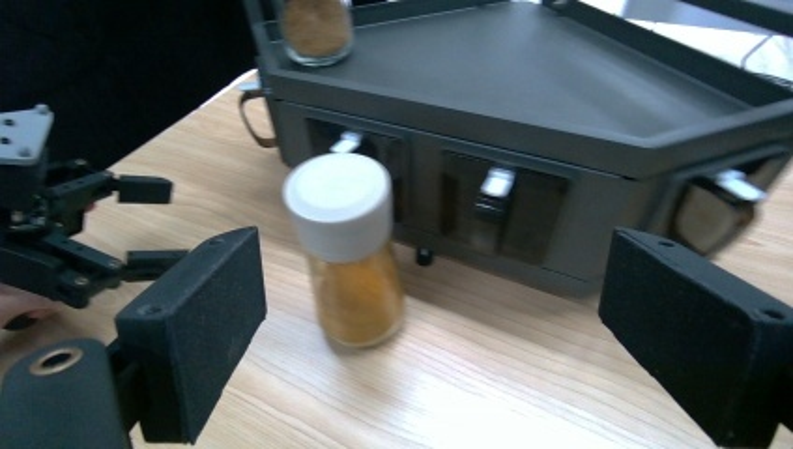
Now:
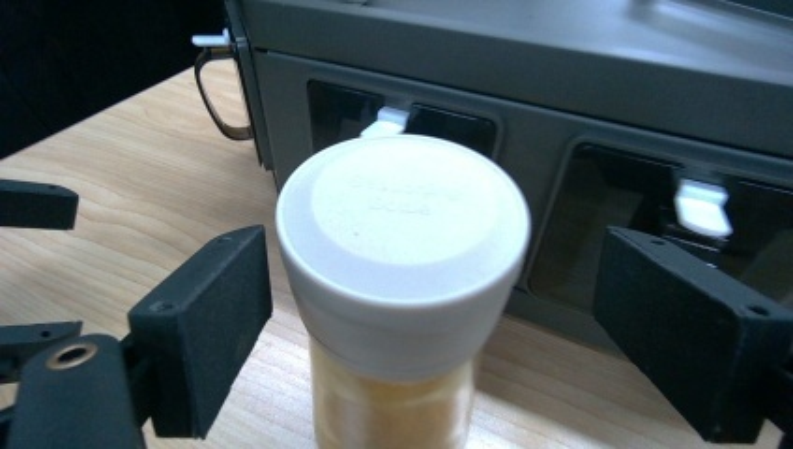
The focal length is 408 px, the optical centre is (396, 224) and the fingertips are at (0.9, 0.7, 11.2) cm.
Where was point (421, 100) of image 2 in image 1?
[365, 128]
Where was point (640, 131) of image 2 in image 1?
[471, 144]
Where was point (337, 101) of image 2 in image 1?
[323, 128]
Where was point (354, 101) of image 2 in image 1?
[331, 128]
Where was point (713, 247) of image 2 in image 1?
[501, 202]
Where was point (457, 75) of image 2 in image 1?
[381, 115]
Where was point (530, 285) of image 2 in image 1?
[442, 232]
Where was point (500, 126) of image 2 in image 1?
[406, 141]
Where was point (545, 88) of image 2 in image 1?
[423, 122]
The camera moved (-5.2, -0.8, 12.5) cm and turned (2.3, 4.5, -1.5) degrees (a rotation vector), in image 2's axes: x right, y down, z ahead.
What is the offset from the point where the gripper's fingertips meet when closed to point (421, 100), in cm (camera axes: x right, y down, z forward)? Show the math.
In image 1: (365, 128)
Lens distortion: small
Without the rotation = (365, 128) rotated by (-2.3, -4.5, 1.5) degrees = (335, 143)
Shift in x = 335 - 421 = -86 px
Pixels from centre = 335 - 396 = -61 px
Depth = (focal length * move right - pixels from centre * move ahead) / shift = (408 * (-5.2) - (-61) * 12.5) / (-86) = (-2121.6 - (-762.5)) / (-86) = -1359.1 / (-86) = 15.8 cm
Right of the camera = (x - centre x) * depth / focal length = (421 - 396) * 15.8 / 408 = 1.0 cm
Down from the camera = (y - centre y) * depth / focal length = (100 - 224) * 15.8 / 408 = -4.8 cm
From the fingertips = (right, down, depth) - fingertips = (1.0, -4.8, 15.8) - (0.9, 0.7, 11.2) = (0.1, -5.5, 4.6) cm
Would closing now pinch that exact spot? no
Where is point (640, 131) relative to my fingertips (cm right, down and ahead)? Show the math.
In image 1: (471, 144)
Lens distortion: small
Without the rotation = (471, 144) rotated by (-2.3, -4.5, 1.5) degrees = (440, 163)
Shift in x = 440 - 640 = -200 px
Pixels from centre = 440 - 396 = 44 px
Depth = (focal length * move right - pixels from centre * move ahead) / shift = (408 * (-5.2) - 44 * 12.5) / (-200) = (-2121.6 - 550) / (-200) = -2671.6 / (-200) = 13.4 cm
Right of the camera = (x - centre x) * depth / focal length = (640 - 396) * 13.4 / 408 = 8.0 cm
Down from the camera = (y - centre y) * depth / focal length = (131 - 224) * 13.4 / 408 = -3.1 cm
From the fingertips = (right, down, depth) - fingertips = (8.0, -3.1, 13.4) - (0.9, 0.7, 11.2) = (7.1, -3.8, 2.2) cm
Would closing now pinch that exact spot? no
